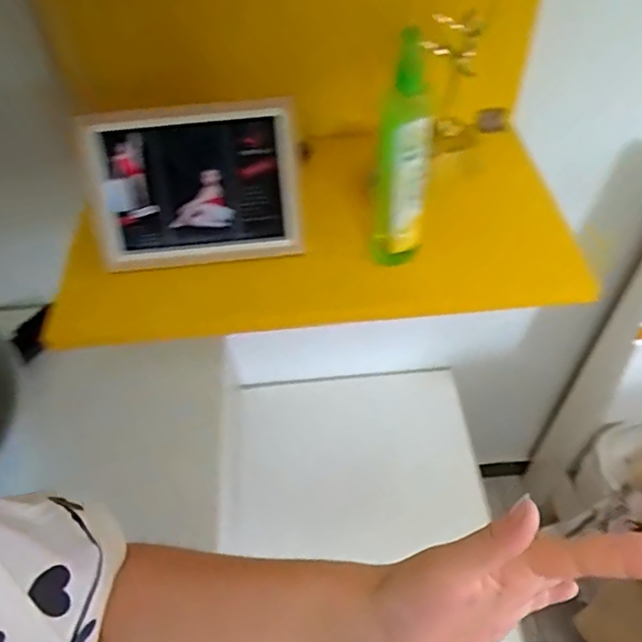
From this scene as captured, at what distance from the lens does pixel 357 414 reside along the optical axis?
1106mm

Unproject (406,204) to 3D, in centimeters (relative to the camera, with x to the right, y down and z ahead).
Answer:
(7.5, -10.1, 50.6)

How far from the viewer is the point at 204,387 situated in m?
0.761

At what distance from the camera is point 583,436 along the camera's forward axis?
1098mm

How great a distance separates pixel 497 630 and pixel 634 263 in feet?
2.308

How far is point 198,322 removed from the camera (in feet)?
1.668

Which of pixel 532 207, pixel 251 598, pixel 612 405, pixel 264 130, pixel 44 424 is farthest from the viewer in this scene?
pixel 612 405

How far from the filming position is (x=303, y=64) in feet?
2.041

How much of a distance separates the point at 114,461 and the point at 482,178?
1.937 ft

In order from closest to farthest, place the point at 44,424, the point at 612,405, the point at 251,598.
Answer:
the point at 251,598
the point at 44,424
the point at 612,405

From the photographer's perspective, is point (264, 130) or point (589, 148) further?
point (589, 148)

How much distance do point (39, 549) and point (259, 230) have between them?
0.328 m

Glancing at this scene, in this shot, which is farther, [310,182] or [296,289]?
[310,182]

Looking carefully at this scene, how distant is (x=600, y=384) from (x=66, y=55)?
0.966 meters

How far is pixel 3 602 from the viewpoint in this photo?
0.834ft

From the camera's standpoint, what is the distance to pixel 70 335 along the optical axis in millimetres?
500

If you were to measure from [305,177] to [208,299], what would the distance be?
19.1cm

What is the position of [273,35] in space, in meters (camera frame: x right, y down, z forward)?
(-0.043, -0.256, 0.523)

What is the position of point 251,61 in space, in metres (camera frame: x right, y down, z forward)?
(-0.067, -0.248, 0.557)

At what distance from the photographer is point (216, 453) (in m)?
0.808

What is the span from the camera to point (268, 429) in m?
1.095

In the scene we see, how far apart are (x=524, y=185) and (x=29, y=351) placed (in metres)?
0.633

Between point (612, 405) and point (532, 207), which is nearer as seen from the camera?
point (532, 207)
